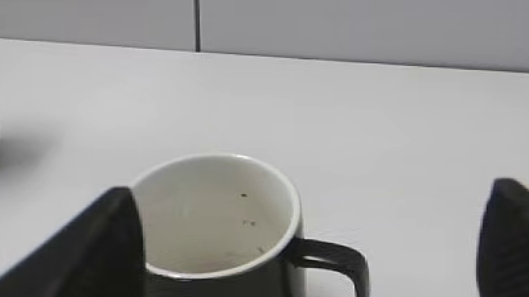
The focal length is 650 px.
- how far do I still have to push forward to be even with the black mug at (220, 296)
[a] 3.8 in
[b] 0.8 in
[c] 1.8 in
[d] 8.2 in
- [a] 3.8 in
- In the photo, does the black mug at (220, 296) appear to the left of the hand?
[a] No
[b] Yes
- [b] Yes
